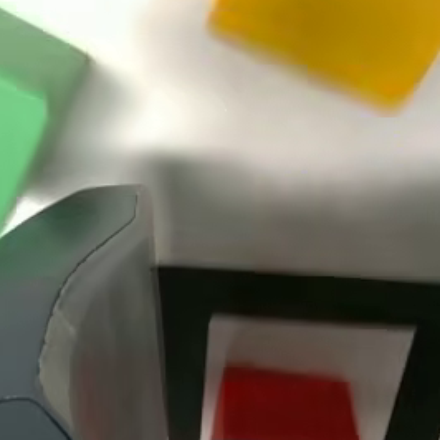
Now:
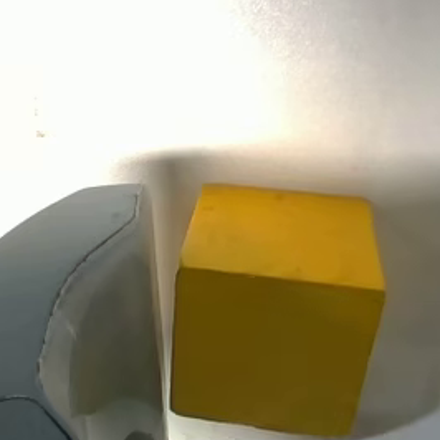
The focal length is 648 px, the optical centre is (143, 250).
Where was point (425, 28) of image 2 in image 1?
out of view
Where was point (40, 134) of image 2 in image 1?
out of view
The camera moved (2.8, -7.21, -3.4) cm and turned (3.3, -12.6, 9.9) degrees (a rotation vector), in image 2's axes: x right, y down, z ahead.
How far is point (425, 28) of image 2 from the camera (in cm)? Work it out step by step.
Same point in image 1: out of view, so can't triangulate
Depth ~ 13.3 cm
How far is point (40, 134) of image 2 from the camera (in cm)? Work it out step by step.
Same point in image 1: out of view, so can't triangulate
Depth ~ 16.3 cm
